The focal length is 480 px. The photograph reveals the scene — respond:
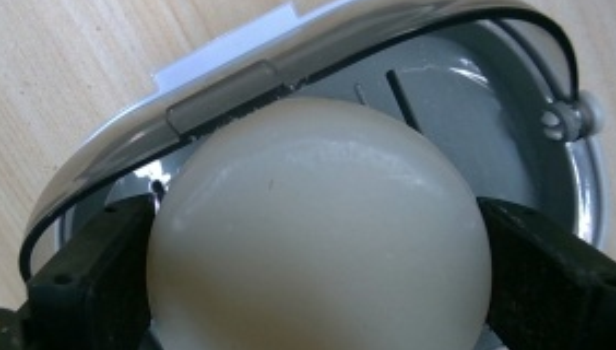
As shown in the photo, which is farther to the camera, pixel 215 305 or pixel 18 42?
pixel 18 42

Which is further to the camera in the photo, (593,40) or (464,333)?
(593,40)

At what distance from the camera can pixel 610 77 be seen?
150mm

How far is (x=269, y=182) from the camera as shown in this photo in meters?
0.072

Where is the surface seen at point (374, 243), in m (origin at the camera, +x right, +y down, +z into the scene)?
(0.010, 0.011, 0.075)

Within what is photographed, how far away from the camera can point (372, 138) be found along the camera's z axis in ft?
0.250

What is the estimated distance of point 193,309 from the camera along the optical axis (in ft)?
0.252

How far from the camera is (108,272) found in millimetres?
69

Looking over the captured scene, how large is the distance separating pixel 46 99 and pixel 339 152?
0.380 feet

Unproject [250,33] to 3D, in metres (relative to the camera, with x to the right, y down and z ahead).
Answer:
(-0.018, -0.042, 0.143)

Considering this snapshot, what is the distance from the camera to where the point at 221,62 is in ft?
0.470

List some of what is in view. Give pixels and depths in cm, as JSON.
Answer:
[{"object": "cream-white egg", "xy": [317, 263], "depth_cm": 7.5}]

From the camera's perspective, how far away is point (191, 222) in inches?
2.92

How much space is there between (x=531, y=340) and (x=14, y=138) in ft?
0.507

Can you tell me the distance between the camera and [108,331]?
0.222 feet

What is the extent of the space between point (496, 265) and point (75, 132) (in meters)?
0.128

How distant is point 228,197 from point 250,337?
0.079 ft
